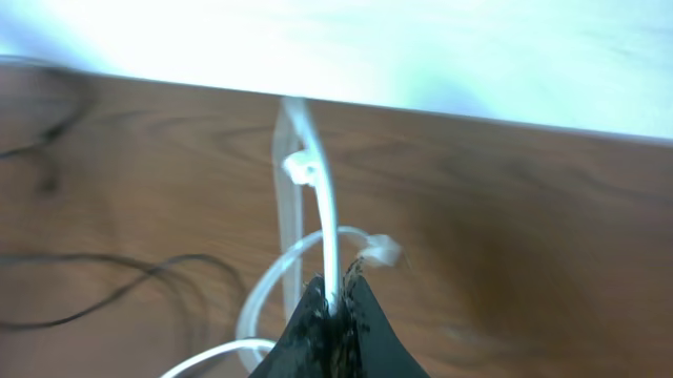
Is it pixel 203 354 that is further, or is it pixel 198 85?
pixel 198 85

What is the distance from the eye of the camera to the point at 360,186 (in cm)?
45.2

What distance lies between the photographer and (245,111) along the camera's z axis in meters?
0.54

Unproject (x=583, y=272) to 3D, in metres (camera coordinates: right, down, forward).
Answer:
(0.275, 0.094, 0.372)

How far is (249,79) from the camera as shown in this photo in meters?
0.55

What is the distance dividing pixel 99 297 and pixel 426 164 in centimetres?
44.0

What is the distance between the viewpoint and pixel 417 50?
0.43m

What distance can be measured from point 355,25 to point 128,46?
38.2 cm

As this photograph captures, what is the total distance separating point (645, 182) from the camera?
0.42 metres

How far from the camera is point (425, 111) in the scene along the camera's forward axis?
0.51m

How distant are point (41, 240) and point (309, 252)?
0.36 meters

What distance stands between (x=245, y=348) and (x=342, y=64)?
1.245 feet

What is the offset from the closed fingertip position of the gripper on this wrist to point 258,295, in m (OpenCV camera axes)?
(-0.086, 0.089, 0.294)

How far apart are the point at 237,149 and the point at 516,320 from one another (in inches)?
16.27

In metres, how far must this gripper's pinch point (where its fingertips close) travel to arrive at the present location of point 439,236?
0.34

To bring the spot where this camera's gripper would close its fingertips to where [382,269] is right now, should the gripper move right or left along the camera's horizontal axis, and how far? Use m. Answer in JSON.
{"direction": "right", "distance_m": 0.056}

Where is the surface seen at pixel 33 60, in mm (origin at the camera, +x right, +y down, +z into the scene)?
(-568, -240, 639)

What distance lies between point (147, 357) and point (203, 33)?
0.43 metres

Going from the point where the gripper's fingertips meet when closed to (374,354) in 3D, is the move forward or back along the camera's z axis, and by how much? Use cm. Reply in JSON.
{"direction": "back", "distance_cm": 3.6}

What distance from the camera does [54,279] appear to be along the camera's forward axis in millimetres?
419

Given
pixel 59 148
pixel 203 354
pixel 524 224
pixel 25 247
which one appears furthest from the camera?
pixel 59 148

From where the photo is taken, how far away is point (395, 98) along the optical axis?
50.7 centimetres

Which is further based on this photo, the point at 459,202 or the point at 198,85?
the point at 198,85

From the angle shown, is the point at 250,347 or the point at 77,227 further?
the point at 77,227

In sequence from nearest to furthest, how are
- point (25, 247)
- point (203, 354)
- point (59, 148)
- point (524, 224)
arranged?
point (203, 354)
point (524, 224)
point (25, 247)
point (59, 148)

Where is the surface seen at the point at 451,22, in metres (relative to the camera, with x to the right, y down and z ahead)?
(0.137, -0.191, 0.393)

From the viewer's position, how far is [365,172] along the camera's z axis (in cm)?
46.3
